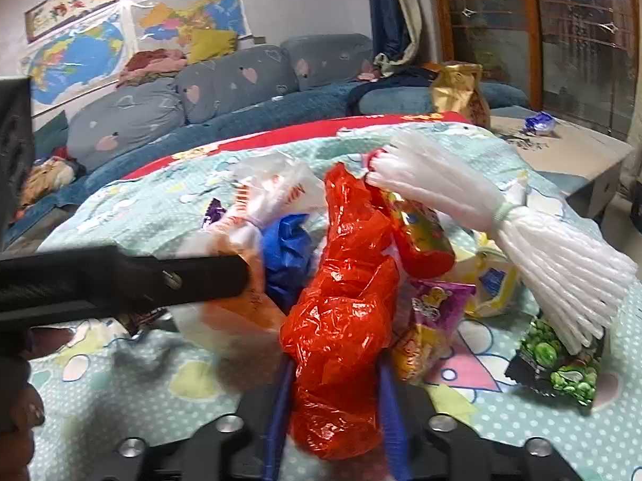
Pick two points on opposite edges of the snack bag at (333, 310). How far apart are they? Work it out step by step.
Real span ≈ 3.9 cm
Edge pixels: (294, 306), (392, 317)
Span in pixels = √((392 - 294)² + (317 - 306)²) = 99 px
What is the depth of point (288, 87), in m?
2.369
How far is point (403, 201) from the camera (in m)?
0.182
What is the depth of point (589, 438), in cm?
10.4
